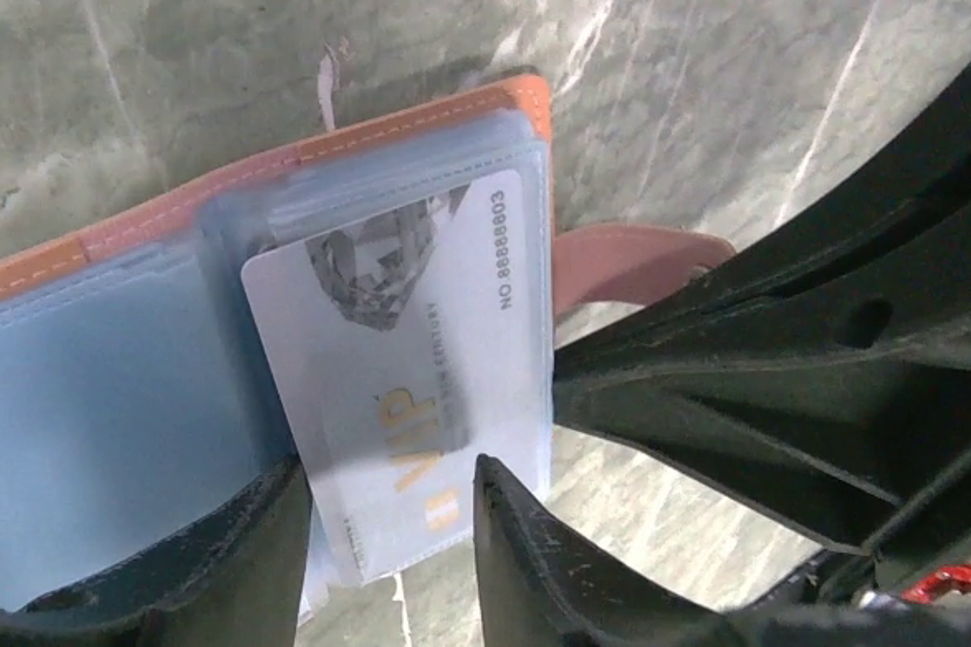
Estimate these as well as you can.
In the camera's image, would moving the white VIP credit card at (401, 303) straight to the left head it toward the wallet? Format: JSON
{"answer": "yes"}
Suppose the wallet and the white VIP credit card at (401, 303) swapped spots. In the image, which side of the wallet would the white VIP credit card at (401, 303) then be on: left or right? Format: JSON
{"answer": "left"}
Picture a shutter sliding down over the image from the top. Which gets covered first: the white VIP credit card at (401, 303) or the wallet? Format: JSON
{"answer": "the white VIP credit card"}
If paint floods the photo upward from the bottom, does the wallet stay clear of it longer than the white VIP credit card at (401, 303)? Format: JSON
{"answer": "no"}
